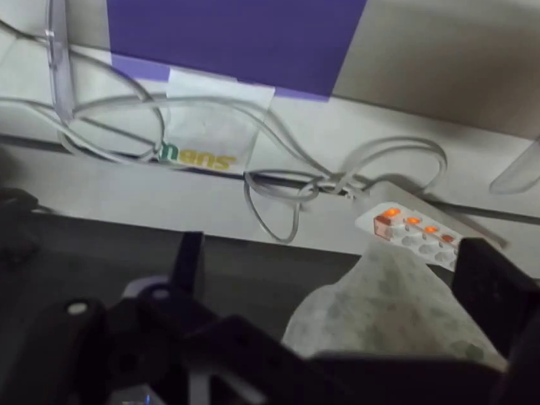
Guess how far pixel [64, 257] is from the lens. approximately 0.719 metres
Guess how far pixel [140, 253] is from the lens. approximately 0.760 metres
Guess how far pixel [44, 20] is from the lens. approximately 0.485 metres
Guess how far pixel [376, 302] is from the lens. approximately 0.395 metres
